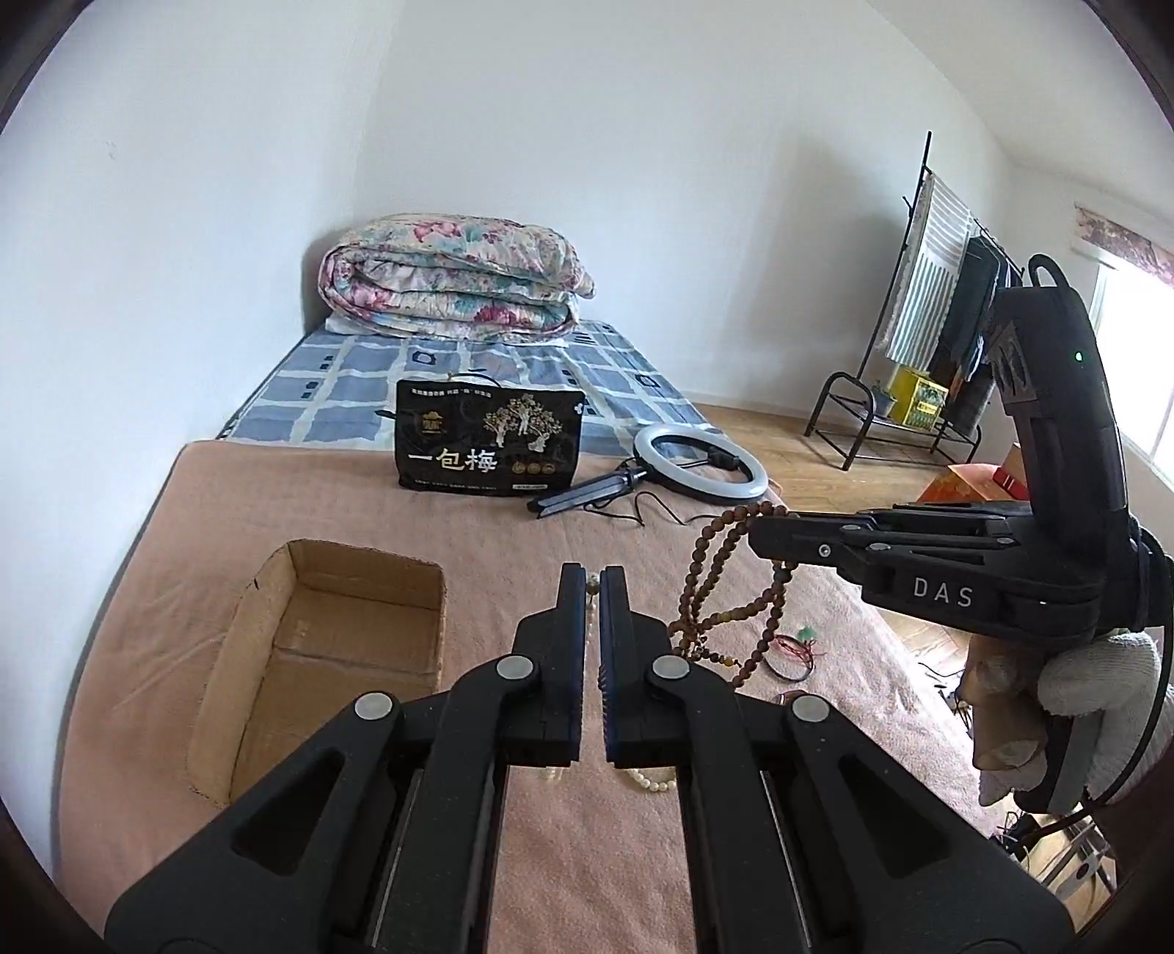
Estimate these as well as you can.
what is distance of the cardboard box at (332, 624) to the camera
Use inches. Approx. 13.9 inches.
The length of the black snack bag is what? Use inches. Approx. 9.3 inches.
